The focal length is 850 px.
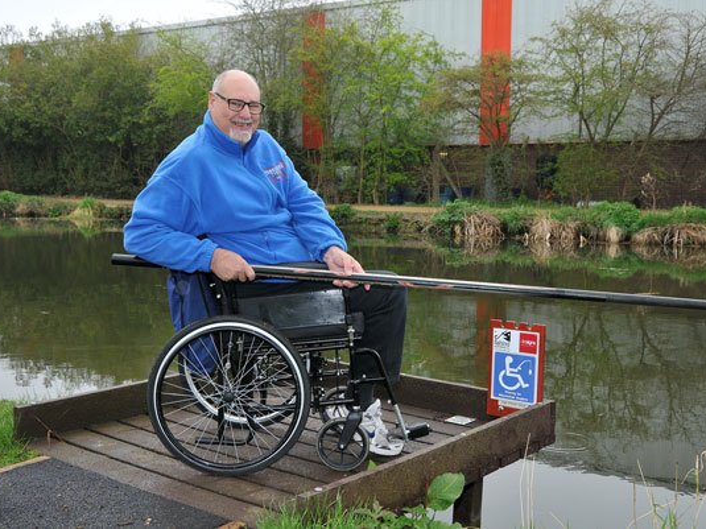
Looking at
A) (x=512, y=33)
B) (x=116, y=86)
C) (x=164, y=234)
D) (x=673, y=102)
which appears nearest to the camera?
(x=164, y=234)

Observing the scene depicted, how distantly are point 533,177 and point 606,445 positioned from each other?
60.5ft

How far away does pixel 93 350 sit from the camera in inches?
265

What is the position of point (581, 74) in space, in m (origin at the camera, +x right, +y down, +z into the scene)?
(5.47, -4.56, 20.41)

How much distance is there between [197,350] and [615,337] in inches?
218

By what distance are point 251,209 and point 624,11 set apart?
20145 mm

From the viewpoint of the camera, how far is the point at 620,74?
20120 mm

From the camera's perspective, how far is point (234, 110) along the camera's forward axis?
307 centimetres

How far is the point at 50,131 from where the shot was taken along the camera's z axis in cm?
3044

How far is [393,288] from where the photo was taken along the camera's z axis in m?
3.06

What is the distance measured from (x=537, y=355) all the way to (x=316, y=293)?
1.09 metres

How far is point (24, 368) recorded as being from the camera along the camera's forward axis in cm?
605

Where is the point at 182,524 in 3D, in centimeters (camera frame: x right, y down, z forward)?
(-48, 74, 242)

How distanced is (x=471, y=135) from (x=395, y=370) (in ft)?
68.4

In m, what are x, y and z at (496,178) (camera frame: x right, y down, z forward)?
(3.79, -2.26, 22.45)

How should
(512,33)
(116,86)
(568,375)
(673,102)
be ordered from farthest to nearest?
(116,86) → (512,33) → (673,102) → (568,375)

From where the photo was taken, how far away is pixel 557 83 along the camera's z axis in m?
20.7

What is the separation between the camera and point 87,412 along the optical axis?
3433 millimetres

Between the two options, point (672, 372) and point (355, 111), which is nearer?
point (672, 372)

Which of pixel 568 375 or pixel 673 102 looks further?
pixel 673 102

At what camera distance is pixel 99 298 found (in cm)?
962

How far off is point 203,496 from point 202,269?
0.74 metres

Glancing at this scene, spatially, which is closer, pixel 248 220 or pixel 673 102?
pixel 248 220
